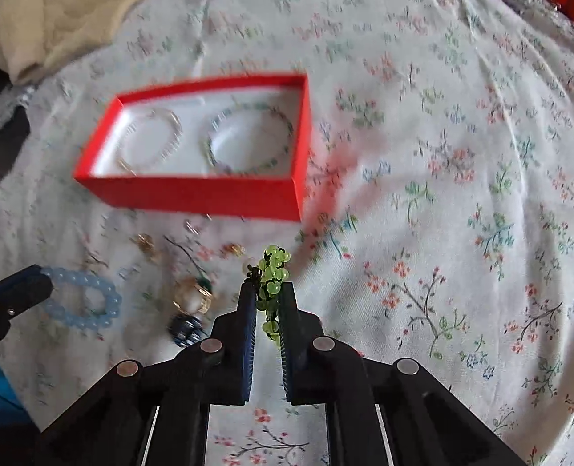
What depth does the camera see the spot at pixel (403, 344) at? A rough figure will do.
162 millimeters
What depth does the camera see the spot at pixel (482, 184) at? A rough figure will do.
186 millimeters
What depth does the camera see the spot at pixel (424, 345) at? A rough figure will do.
159 millimeters
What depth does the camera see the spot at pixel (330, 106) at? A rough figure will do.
237 millimeters
